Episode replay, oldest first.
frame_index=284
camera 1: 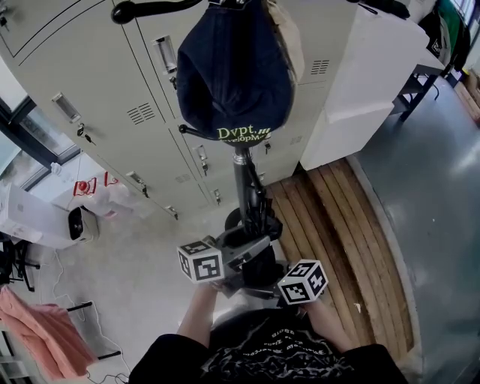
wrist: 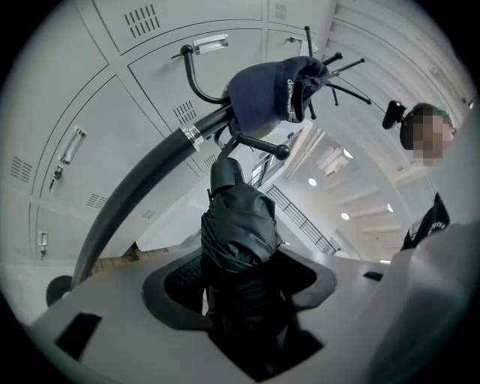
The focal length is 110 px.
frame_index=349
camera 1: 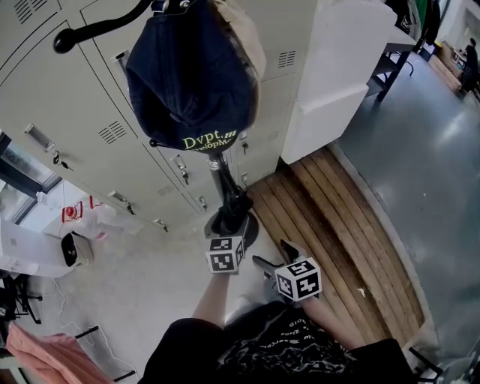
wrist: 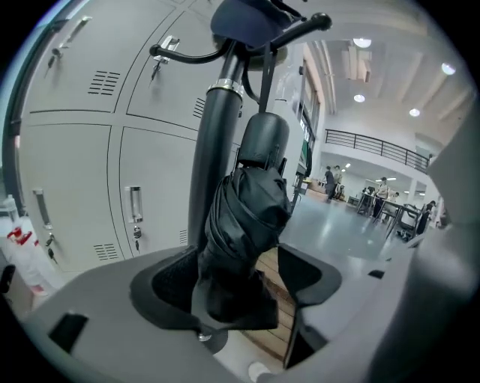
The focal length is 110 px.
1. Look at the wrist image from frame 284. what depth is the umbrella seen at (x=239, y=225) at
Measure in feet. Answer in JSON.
{"value_ft": 0.3}
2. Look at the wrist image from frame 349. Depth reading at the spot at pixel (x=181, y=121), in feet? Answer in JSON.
{"value_ft": 0.9}
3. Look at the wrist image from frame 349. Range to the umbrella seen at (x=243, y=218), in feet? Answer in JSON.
{"value_ft": 0.2}
